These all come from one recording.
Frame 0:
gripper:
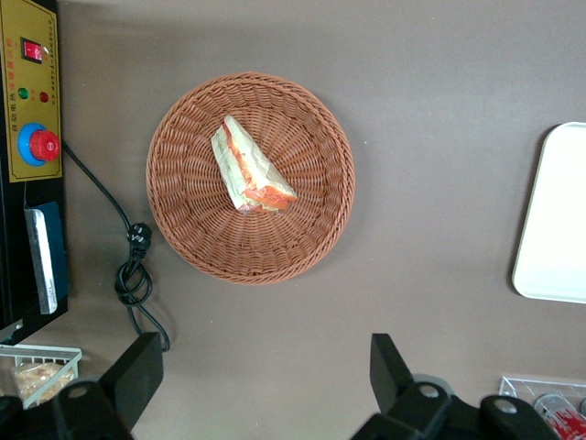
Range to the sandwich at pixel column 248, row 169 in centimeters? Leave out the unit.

43.6

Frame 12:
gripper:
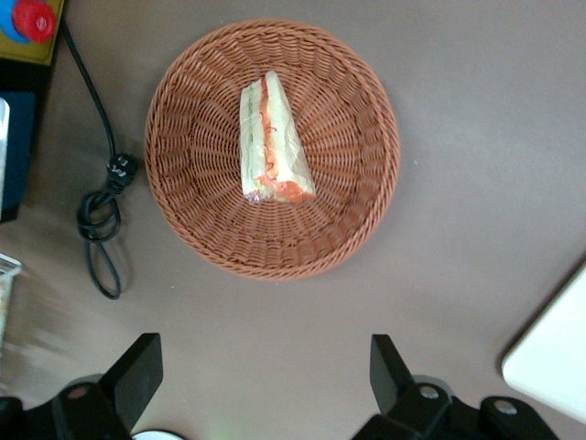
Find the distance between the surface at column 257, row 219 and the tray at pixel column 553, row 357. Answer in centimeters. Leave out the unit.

45.2

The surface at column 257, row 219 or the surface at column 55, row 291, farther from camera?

surface at column 55, row 291

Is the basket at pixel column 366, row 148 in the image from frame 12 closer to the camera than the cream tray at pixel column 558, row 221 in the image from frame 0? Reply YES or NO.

YES

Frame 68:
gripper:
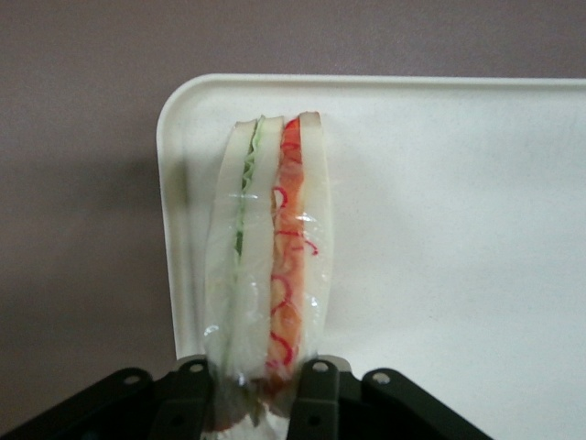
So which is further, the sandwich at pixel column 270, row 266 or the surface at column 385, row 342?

surface at column 385, row 342

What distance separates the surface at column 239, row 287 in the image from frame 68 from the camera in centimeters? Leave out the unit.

12.5

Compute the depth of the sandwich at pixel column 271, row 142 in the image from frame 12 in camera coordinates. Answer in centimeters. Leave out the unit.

35.2

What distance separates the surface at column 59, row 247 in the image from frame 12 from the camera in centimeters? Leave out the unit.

53.8

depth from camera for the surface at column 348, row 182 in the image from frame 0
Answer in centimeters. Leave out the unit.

48.7

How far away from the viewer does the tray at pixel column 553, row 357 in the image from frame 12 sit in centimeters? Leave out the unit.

49.0

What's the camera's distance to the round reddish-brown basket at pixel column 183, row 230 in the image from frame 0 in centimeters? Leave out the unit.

53.8

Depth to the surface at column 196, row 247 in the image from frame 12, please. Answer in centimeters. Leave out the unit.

45.2

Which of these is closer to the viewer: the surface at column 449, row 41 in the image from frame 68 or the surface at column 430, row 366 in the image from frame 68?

surface at column 449, row 41 in the image from frame 68

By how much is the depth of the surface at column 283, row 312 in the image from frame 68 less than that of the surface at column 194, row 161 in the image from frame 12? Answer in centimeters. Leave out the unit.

34.0

